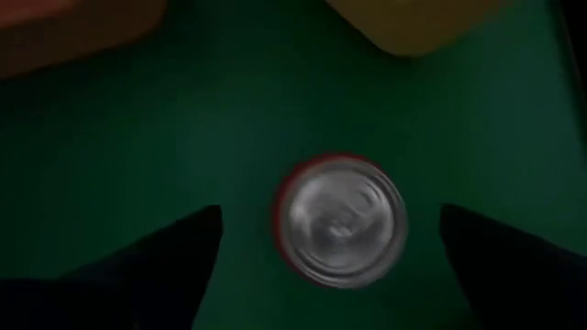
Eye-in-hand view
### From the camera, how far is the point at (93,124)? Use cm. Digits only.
26

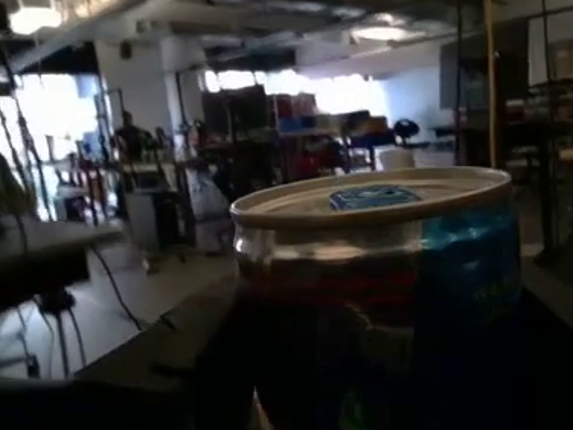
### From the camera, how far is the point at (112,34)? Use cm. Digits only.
524

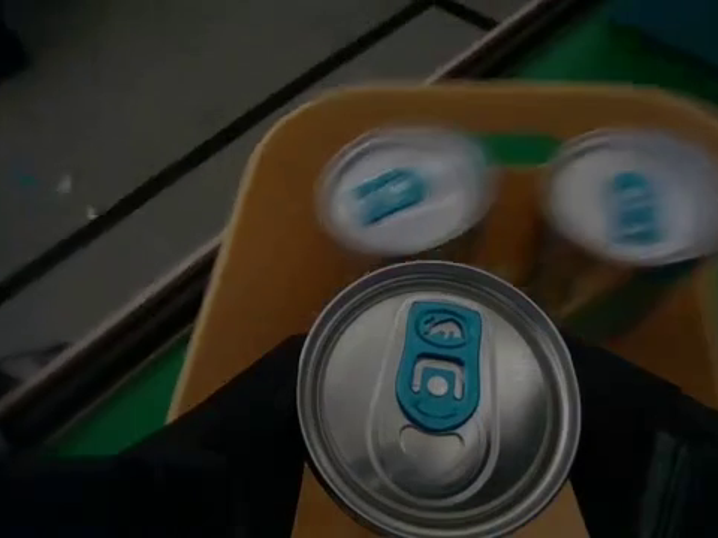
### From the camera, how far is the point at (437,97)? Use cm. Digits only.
20

